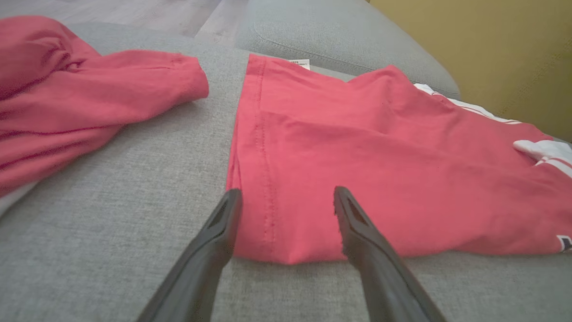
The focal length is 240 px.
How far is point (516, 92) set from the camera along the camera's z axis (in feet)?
1.677

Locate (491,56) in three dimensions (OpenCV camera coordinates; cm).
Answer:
(50.2, -25.7, 56.5)

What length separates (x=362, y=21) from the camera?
2.063 feet

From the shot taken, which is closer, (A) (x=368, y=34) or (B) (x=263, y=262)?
(B) (x=263, y=262)

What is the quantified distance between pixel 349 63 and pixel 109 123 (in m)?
0.468

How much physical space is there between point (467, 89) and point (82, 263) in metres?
0.797

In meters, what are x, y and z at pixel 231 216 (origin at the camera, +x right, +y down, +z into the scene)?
(-0.020, 0.021, 0.086)

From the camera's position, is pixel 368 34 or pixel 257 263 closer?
pixel 257 263

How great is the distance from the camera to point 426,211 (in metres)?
0.142

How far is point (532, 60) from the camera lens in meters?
0.479

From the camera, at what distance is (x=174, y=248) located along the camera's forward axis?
0.348 feet

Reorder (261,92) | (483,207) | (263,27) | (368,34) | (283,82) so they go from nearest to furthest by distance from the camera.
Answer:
1. (483,207)
2. (261,92)
3. (283,82)
4. (263,27)
5. (368,34)

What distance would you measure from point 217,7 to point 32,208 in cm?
191.2

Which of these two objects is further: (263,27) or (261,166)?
(263,27)

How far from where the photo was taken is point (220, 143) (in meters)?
0.159

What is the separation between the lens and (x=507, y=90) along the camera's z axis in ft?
1.722

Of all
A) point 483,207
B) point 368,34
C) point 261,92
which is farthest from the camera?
point 368,34

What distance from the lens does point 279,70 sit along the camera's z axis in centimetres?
24.4

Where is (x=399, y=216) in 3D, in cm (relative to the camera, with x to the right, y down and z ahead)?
(6.7, 3.2, 13.6)

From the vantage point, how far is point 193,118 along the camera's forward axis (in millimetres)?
170

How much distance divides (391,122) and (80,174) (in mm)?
236

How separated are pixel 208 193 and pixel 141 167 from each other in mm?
41

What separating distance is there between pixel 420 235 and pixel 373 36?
0.571 metres
